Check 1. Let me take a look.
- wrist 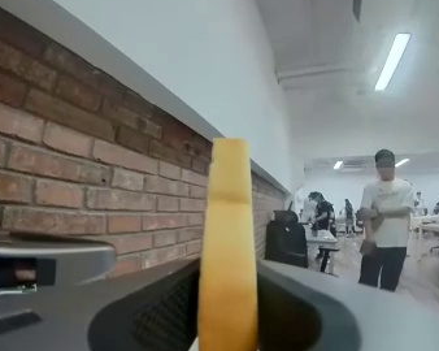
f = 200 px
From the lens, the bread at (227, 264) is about 3.1 in away.
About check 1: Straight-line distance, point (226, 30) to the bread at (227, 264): 39.9 in.
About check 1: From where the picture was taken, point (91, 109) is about 16.1 in away.
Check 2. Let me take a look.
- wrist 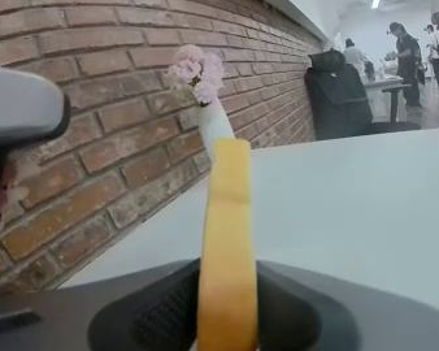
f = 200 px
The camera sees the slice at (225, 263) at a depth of 3.2 in.
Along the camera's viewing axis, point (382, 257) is 5.7 in out.
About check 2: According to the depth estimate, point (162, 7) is 16.5 in from the camera.
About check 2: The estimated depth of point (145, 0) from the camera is 14.9 in.
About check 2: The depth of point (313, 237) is 8.2 in.
